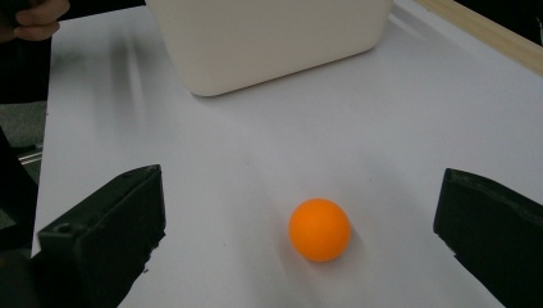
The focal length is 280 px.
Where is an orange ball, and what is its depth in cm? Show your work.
Location: (319, 227)
Edge pixels: (320, 199), (320, 261)
Size in the image = 261 − 199 = 62 px
Physical size ≈ 3.8 cm
Distance = focal length × physical size ÷ size in the image = 280 × 3.8 ÷ 62 = 17.2 cm
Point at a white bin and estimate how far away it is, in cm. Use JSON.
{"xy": [240, 42], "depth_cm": 25.2}
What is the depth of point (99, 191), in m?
0.071
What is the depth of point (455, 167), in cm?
23.0
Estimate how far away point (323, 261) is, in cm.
17.6
